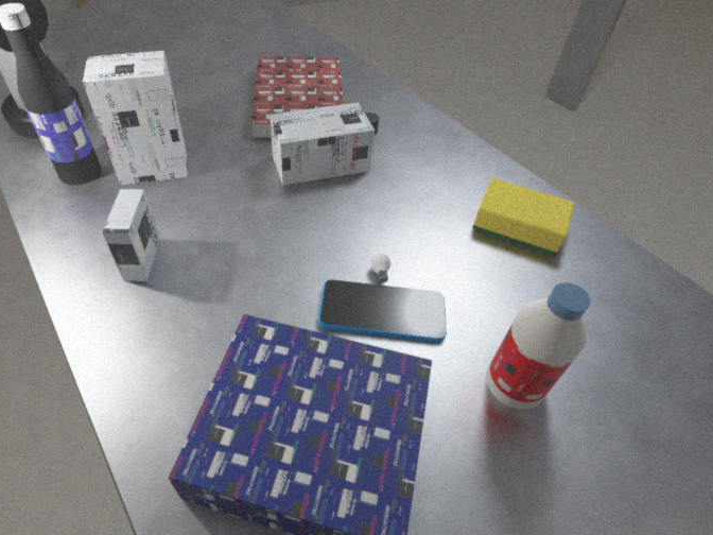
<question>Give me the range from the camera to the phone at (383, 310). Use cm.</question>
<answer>57.4 centimeters</answer>
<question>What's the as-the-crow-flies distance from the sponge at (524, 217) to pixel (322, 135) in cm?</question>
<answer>28.7 centimeters</answer>
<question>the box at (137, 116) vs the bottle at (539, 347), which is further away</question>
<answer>The box</answer>
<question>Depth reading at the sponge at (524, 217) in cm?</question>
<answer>65.1 centimeters</answer>
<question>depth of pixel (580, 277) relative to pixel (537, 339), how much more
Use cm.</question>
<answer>20.0 centimeters</answer>
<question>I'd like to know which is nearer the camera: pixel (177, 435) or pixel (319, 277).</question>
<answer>Pixel (177, 435)</answer>
